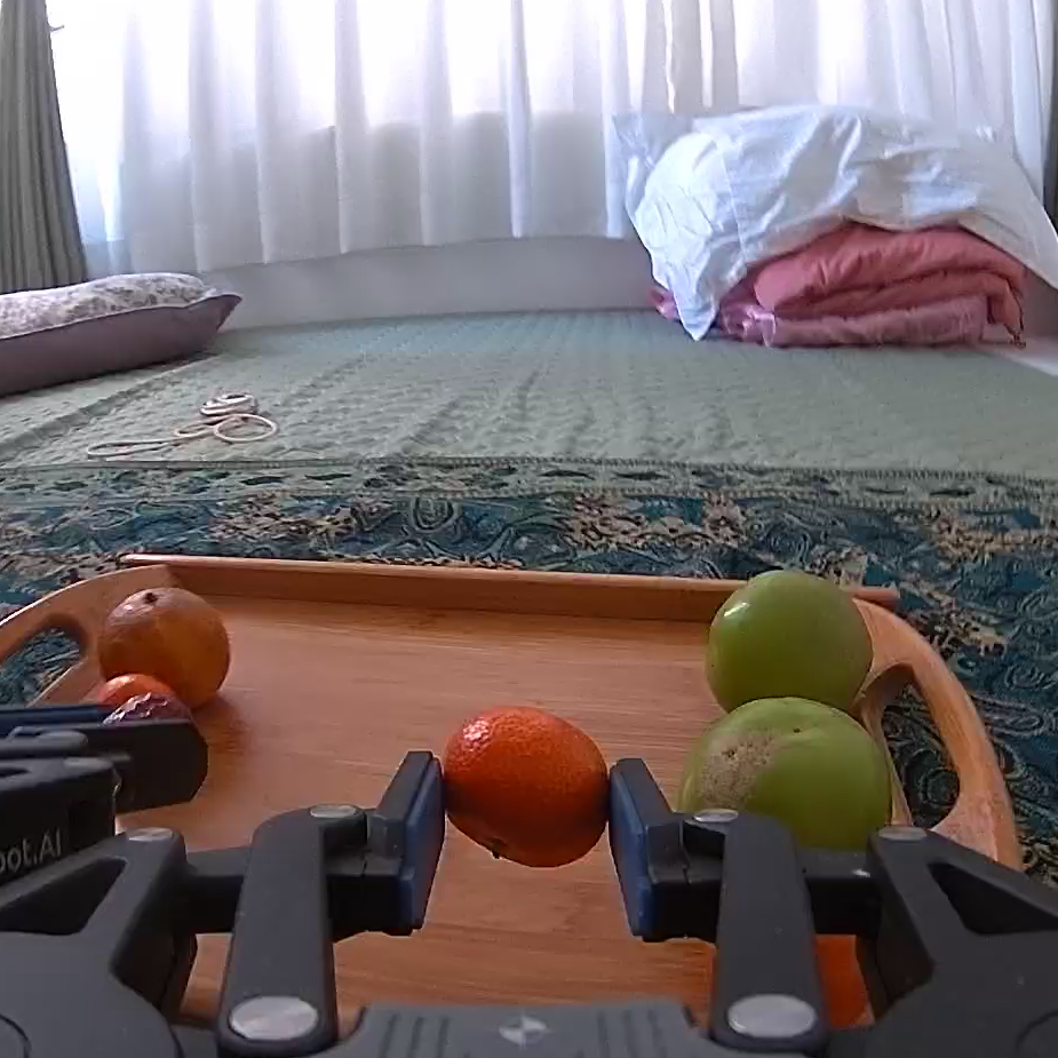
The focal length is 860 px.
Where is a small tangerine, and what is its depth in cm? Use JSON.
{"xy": [526, 784], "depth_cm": 14.1}
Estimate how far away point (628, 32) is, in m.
1.399
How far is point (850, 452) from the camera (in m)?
0.682
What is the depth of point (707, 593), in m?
0.370
